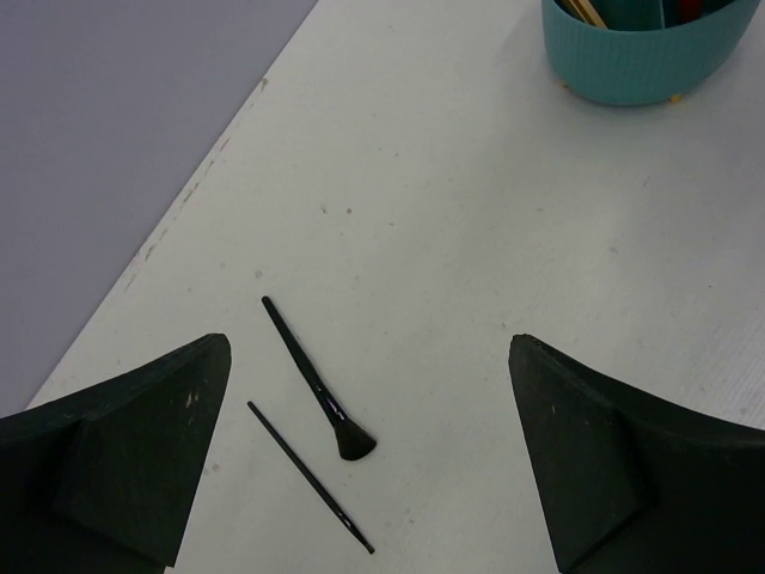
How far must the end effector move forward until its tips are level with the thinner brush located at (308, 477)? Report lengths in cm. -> 4.0 cm.
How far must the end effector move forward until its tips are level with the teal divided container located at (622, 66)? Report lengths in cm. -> 25.2 cm.
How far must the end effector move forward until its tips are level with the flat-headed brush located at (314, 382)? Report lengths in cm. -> 11.0 cm.
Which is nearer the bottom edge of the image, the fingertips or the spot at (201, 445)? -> The spot at (201, 445).
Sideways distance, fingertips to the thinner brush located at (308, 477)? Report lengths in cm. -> Left by 5.6 cm.
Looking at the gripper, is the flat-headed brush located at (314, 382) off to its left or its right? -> Left.
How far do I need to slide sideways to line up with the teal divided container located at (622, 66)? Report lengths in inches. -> Right by 6.9 in.
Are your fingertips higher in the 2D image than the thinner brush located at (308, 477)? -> Yes.
